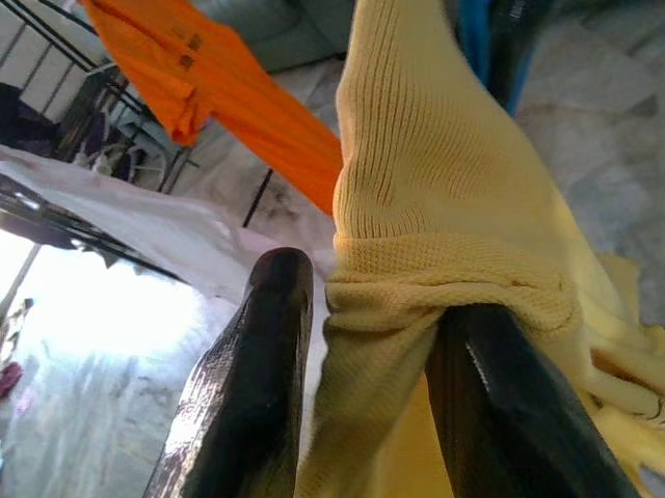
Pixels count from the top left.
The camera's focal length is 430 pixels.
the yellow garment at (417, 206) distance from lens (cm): 9.9
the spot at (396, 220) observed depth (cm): 9.3
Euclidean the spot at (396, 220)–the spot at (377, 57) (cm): 4.1
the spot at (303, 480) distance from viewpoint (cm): 7.6
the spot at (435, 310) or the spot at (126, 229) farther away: spot at (126, 229)
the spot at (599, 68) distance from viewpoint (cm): 92.0
